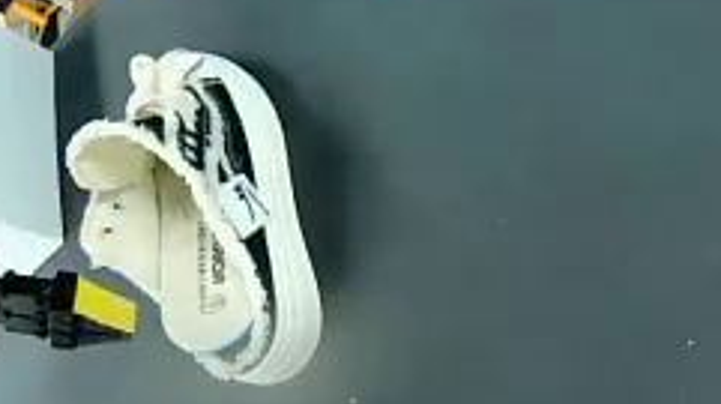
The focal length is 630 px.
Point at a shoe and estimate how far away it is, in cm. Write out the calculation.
Pixel: (198, 228)
Edge pixels: (83, 247), (293, 200)
Size in the image = √((293 − 83)² + (247 − 200)²) = 215 px
Real size ≈ 13.5 cm
Depth = focal length × real size ÷ size in the image = 630 × 13.5 ÷ 215 = 39.6 cm
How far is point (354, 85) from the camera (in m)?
0.416
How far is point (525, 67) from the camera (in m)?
0.345
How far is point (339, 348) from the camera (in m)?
0.366
